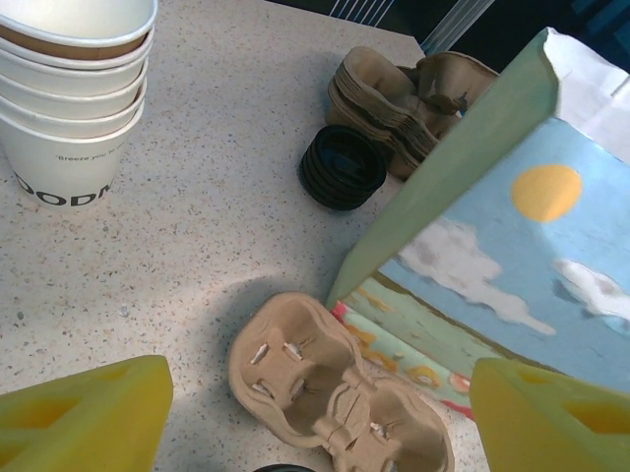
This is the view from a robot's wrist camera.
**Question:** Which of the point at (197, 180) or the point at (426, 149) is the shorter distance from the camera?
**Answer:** point at (197, 180)

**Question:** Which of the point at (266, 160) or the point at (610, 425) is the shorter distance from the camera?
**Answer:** point at (610, 425)

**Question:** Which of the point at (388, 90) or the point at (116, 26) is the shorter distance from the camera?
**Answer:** point at (116, 26)

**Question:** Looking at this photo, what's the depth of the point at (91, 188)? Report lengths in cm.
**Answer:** 27.9

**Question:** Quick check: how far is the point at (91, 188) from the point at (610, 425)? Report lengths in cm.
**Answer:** 31.0

